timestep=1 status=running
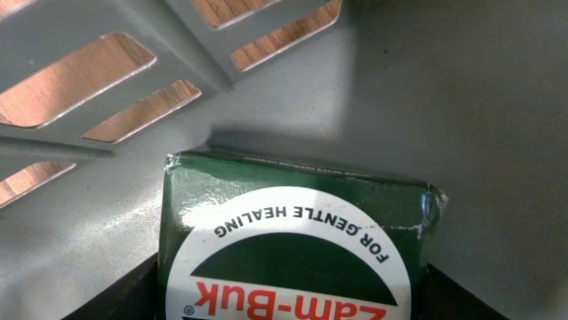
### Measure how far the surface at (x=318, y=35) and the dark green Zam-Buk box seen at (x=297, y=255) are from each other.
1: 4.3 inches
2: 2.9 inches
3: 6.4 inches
2

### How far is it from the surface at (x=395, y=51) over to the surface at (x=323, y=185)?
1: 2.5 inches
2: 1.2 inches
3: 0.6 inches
1

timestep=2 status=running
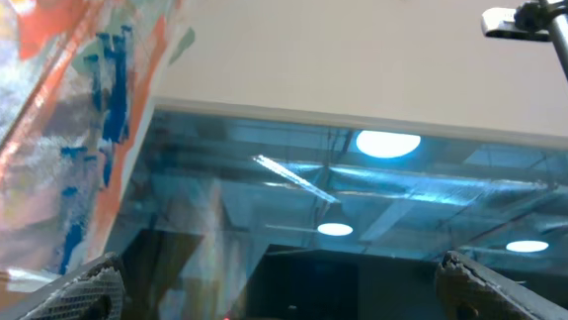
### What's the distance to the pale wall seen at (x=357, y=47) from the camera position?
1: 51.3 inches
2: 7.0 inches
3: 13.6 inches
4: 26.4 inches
1

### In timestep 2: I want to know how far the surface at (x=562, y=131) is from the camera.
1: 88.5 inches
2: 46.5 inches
2

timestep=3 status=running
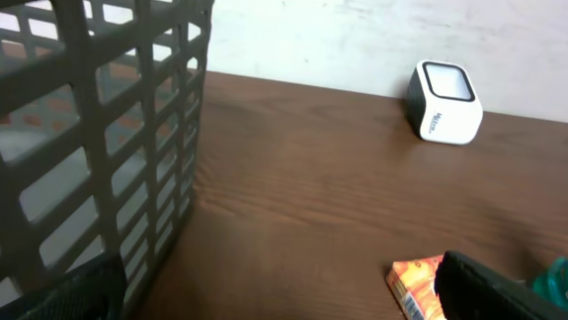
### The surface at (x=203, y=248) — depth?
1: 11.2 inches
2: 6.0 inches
1

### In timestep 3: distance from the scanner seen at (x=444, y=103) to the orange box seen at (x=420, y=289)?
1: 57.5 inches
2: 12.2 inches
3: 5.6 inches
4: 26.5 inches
2

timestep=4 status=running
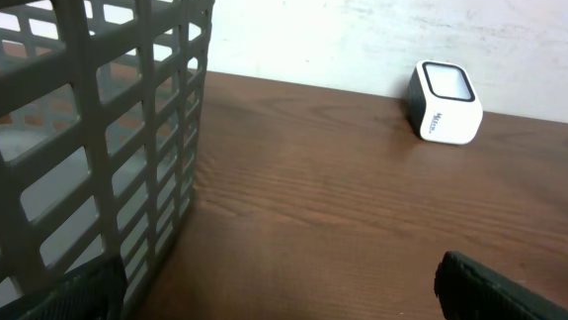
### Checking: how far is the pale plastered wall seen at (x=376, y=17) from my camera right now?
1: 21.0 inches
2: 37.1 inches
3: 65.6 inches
1

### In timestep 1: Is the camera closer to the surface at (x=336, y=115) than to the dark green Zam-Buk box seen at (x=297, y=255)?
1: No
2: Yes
1

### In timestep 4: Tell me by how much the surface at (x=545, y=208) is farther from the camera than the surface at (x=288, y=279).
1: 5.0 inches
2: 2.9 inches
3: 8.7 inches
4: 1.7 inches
1

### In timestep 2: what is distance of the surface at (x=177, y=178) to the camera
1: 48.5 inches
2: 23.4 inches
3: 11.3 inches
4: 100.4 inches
1

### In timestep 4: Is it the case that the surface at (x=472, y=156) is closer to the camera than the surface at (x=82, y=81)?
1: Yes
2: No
2

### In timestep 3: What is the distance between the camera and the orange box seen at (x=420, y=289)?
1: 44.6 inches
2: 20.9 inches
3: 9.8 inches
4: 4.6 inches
3

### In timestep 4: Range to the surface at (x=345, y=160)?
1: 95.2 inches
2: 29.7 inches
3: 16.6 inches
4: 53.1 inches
3

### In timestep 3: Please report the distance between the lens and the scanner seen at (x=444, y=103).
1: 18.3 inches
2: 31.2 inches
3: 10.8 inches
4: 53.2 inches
1

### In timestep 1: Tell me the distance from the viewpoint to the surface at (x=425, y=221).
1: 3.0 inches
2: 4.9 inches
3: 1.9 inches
1

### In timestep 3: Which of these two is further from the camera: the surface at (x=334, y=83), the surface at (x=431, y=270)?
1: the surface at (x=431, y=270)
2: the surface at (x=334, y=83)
2

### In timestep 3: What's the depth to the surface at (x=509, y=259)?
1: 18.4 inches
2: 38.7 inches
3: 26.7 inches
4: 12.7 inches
4

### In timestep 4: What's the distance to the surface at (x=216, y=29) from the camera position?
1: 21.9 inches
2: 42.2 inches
1

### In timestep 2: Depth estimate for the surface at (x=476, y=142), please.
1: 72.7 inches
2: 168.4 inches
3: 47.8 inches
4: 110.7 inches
3

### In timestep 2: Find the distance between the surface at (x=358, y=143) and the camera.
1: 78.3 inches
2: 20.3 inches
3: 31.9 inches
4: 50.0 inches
4

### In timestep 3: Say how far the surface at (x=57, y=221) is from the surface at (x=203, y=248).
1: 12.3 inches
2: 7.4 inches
2

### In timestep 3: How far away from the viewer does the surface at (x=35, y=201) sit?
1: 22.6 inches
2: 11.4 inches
2

